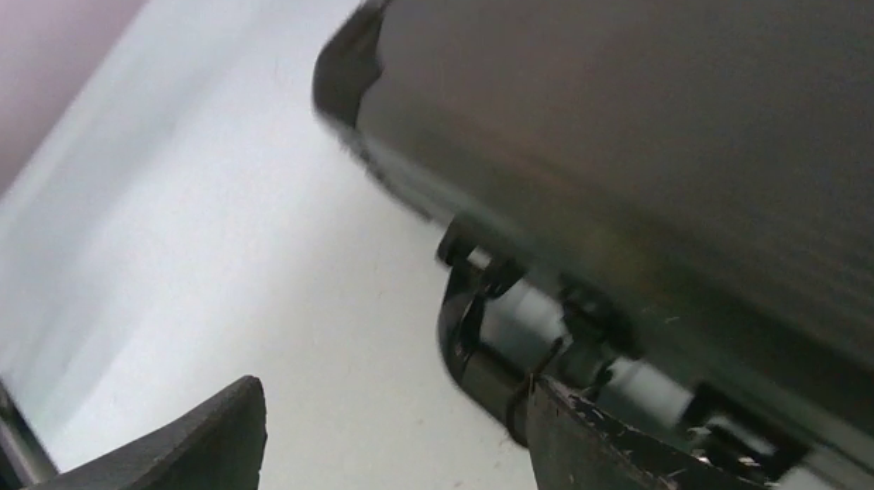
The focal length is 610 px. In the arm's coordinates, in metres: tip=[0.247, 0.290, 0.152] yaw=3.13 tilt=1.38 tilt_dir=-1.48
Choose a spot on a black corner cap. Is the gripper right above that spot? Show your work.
Black corner cap: pixel (348, 69)
Going straight down, the gripper lands at: (542, 488)
Error right in the picture ≈ -0.036 m
Error up in the picture ≈ 0.159 m
Picture right, in the arm's axes = (cos(yaw), sin(yaw)) = (cos(3.13), sin(3.13)) = (-1.000, 0.012)
Picture up, in the arm's axes = (-sin(yaw), cos(yaw)) = (-0.012, -1.000)
Move = error right * picture right + error up * picture up = -0.036 * (-1.000, 0.012) + 0.159 * (-0.012, -1.000) = (0.034, -0.159) m
New position = tip + move = (0.247, 0.290) + (0.034, -0.159) = (0.281, 0.131) m
Length of the move = sqrt(0.034^2 + (-0.159)^2) = 0.163 m
Lined up (within 0.02 m)? 0.163 >= 0.02, so no
